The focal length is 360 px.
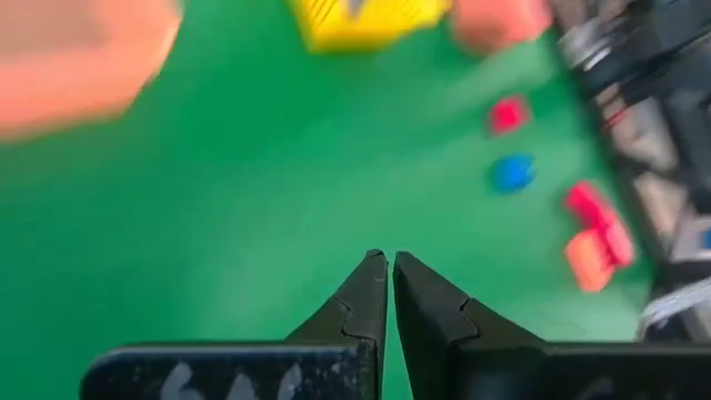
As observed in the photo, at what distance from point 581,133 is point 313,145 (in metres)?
0.476

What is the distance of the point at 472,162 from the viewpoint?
38.0 cm

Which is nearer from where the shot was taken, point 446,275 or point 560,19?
point 446,275

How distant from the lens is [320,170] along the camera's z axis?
271 mm

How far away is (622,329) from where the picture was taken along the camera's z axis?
49.8 centimetres

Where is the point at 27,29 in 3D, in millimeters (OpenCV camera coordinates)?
(-170, -89, 184)

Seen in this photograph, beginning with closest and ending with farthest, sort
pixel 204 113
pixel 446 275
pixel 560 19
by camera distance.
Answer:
pixel 204 113
pixel 446 275
pixel 560 19

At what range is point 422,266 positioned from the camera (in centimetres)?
9.2

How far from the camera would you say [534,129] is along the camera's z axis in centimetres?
47.3

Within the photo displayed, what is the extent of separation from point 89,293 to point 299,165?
0.144 metres

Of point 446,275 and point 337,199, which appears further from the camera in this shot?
point 446,275

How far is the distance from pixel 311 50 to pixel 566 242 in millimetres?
388

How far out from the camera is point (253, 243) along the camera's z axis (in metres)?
0.232

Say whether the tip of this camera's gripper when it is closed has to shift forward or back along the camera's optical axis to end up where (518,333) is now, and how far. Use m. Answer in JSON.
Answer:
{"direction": "back", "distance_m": 0.049}

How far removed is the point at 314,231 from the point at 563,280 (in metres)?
0.342

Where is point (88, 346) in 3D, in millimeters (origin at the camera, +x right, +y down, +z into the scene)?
(-133, 70, 176)

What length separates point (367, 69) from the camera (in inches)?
12.56

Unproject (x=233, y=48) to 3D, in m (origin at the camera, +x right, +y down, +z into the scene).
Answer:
(-0.087, -0.108, 0.249)

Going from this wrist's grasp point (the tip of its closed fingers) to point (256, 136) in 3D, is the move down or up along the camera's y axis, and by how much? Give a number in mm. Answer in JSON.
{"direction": "up", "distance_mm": 65}

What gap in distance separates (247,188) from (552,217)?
385 millimetres

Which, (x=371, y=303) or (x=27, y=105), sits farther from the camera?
(x=27, y=105)

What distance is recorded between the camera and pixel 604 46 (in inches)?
21.53

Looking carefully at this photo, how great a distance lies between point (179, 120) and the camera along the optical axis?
22.0 cm

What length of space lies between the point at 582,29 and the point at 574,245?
0.355 meters

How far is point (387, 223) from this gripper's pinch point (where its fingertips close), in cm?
18.8

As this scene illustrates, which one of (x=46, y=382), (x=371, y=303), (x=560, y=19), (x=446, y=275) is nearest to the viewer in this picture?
(x=371, y=303)

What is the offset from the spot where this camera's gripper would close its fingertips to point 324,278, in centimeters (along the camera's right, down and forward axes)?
(-3.4, 3.4, 14.6)
